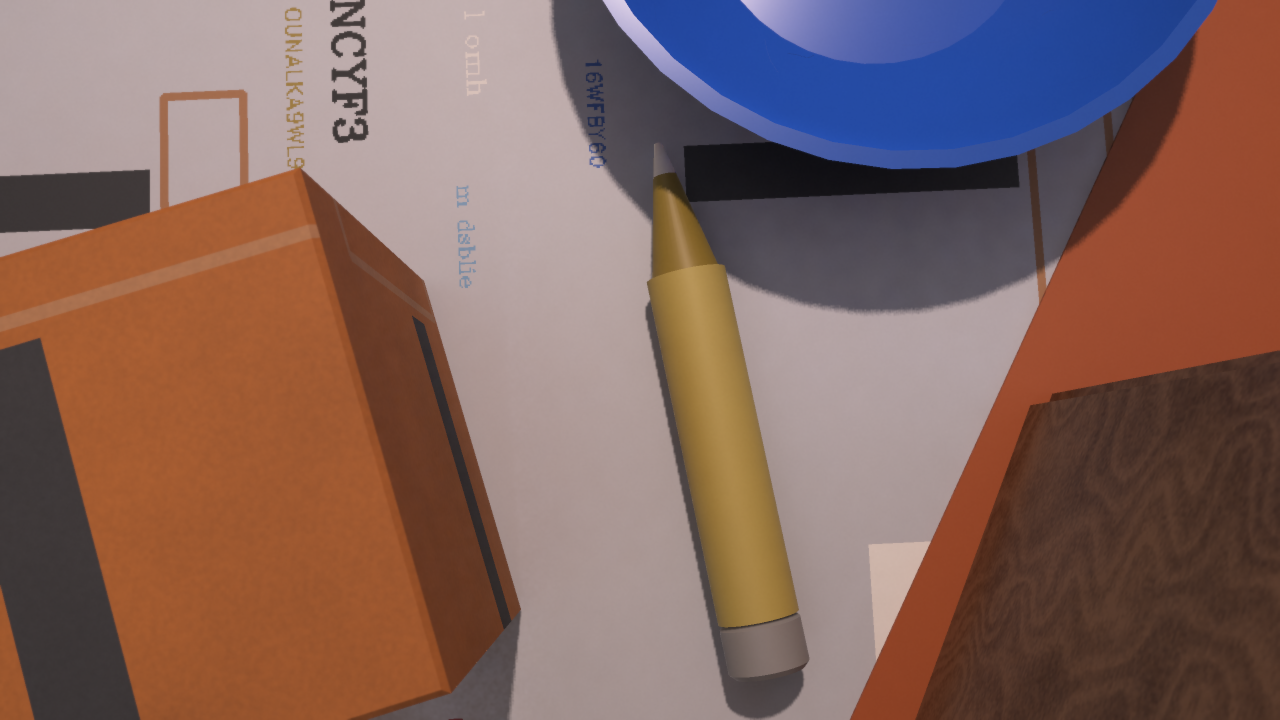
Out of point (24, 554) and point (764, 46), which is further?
point (764, 46)

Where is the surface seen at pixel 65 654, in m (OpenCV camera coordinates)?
(-0.064, 0.033, 0.129)

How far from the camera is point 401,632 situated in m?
0.129

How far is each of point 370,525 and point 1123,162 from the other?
159 mm

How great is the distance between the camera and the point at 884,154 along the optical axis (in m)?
0.186

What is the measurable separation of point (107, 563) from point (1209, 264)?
19.1 centimetres

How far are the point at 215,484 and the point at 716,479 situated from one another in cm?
9.2

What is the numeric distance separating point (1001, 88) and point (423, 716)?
15.2cm

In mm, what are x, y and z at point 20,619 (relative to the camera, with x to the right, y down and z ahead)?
(-69, 29, 129)

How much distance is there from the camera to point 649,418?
0.214m

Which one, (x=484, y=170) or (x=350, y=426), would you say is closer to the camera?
(x=350, y=426)

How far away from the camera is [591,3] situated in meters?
0.221

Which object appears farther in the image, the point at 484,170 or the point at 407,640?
the point at 484,170

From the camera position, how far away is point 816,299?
0.216 m

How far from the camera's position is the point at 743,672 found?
0.197 meters

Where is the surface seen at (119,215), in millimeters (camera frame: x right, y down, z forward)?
(-97, -27, 217)

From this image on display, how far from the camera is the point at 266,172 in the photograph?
21.8 cm

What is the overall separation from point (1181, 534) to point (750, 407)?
0.263 feet

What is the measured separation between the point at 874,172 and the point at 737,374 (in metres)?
0.049

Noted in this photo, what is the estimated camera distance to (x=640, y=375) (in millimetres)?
215

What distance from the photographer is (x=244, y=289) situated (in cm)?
13.3
